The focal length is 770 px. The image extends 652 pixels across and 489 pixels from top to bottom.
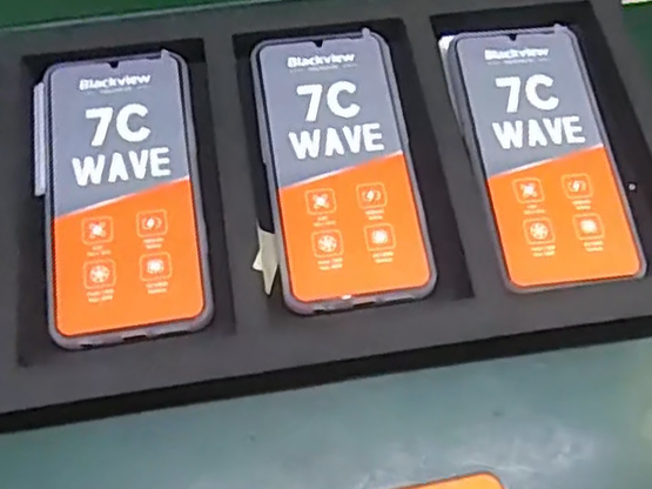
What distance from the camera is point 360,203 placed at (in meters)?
0.409

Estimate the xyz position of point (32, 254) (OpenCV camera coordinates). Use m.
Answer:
(-0.148, 0.005, 0.393)

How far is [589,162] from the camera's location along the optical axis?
1.389 feet

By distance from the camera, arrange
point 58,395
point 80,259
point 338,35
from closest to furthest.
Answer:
point 58,395 < point 80,259 < point 338,35

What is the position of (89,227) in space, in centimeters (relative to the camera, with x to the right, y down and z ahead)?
(-12.1, -0.9, 40.1)

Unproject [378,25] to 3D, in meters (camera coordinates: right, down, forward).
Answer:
(0.032, -0.130, 0.458)

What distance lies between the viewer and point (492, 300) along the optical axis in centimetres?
37.4

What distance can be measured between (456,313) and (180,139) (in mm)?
177

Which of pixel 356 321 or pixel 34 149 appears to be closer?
pixel 356 321

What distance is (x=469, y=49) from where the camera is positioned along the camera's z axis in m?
0.453

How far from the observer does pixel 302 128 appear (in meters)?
0.428

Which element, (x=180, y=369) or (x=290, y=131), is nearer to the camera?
(x=180, y=369)

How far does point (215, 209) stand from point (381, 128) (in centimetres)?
10.3

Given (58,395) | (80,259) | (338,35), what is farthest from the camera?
(338,35)

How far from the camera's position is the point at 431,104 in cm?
43.4

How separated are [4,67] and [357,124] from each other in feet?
0.651

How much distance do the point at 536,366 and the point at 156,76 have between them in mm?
262

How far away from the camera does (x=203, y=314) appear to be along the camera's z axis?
1.273ft

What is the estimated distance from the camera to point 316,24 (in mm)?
460

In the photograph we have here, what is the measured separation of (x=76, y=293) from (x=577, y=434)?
25.7 cm

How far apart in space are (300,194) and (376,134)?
0.057 meters

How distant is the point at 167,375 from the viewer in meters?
0.364

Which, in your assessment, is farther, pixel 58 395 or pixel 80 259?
pixel 80 259
